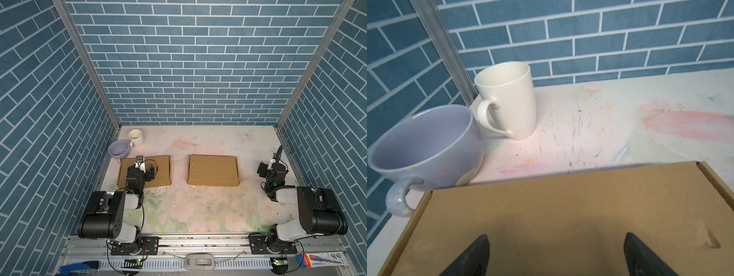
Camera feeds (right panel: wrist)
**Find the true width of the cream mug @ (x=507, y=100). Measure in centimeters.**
8.7 centimeters

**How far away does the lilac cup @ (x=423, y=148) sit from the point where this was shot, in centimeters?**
23.7 centimeters

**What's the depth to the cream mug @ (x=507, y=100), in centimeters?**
21.6 centimeters

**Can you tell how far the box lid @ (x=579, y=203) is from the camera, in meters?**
0.137 meters

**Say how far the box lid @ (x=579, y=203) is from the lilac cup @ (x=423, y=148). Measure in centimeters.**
24.8 centimeters

